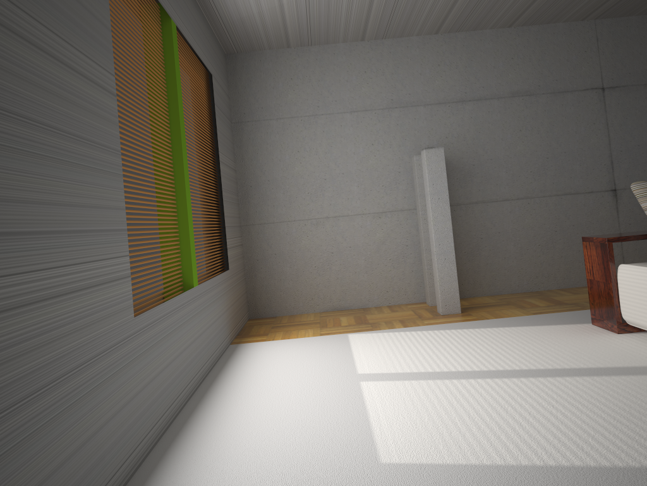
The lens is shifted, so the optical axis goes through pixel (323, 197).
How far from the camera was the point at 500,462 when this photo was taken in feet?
7.40

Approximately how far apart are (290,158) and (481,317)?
280cm

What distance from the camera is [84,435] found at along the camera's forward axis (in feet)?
6.68

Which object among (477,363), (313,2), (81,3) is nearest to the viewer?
(81,3)

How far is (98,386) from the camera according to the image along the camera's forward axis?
219cm

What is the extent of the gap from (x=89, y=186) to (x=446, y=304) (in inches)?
162

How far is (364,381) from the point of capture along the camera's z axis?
357cm

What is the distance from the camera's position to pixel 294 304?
6.52m

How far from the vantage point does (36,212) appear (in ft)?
6.04

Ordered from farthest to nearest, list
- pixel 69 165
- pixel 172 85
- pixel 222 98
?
1. pixel 222 98
2. pixel 172 85
3. pixel 69 165

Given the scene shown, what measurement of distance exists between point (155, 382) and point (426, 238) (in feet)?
12.8

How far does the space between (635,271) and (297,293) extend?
3.66 metres

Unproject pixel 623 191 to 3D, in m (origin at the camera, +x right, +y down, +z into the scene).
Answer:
(3.55, -0.08, 6.61)

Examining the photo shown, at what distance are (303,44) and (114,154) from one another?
4.35 metres

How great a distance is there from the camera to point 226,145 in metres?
6.04

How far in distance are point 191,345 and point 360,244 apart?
3161mm

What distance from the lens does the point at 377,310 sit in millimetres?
6269

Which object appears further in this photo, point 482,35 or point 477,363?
point 482,35

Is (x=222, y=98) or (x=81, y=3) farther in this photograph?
(x=222, y=98)

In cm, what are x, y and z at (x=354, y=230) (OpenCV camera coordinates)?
(37, 38, 656)

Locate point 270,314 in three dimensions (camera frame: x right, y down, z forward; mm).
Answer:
(-623, 1358, 6515)

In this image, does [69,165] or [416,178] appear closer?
[69,165]

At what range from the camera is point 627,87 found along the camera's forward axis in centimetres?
666
